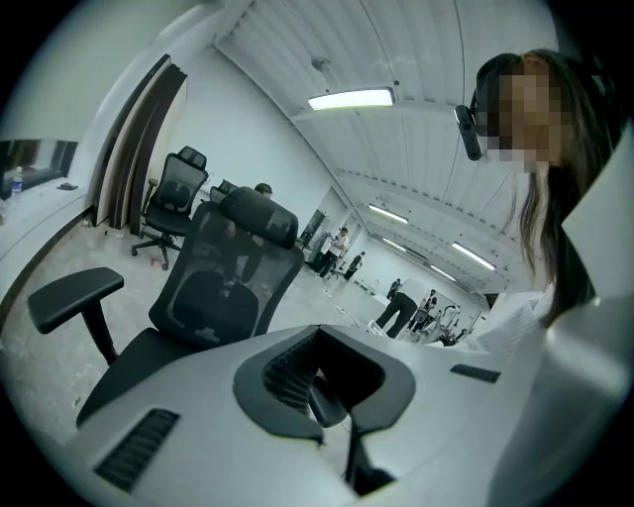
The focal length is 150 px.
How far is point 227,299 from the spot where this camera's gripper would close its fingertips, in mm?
571

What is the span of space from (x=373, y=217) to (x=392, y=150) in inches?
109.03

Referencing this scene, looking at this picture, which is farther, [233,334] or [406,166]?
[406,166]

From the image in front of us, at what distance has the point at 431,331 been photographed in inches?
139.28

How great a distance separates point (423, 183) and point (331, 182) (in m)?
2.601

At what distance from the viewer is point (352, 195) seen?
489.2cm

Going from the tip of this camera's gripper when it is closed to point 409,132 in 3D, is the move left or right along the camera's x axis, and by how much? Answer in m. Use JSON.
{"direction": "right", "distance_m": 1.301}

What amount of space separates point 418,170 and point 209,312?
10.761ft

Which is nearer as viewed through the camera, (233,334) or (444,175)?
(233,334)

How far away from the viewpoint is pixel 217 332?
491 millimetres

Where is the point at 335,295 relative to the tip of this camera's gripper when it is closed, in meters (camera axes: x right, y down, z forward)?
(0.441, 1.004, 3.542)

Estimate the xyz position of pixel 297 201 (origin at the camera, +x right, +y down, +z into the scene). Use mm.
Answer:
(-511, -1354, 3755)

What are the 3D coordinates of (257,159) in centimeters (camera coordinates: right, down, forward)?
(-116.4, -181.3, 250.8)

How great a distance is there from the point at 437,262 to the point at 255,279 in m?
5.749

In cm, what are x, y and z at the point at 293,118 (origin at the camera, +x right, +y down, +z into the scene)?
(-46.0, -264.0, 231.5)

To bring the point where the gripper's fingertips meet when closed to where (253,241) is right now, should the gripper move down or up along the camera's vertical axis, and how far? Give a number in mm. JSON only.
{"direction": "up", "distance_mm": 107}

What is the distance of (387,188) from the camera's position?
3.126 meters

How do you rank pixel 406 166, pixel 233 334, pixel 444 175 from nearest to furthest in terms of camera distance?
pixel 233 334 → pixel 444 175 → pixel 406 166

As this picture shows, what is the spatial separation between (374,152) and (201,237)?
10.341 ft

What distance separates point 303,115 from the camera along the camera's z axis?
214.8 cm

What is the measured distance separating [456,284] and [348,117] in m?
5.665

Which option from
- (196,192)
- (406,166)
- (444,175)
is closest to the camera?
(196,192)

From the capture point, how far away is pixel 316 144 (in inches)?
120.35

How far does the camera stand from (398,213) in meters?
4.170

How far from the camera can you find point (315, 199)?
13.680 ft

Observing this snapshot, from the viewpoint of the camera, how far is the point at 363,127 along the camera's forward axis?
2.008 m

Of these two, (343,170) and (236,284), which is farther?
(343,170)
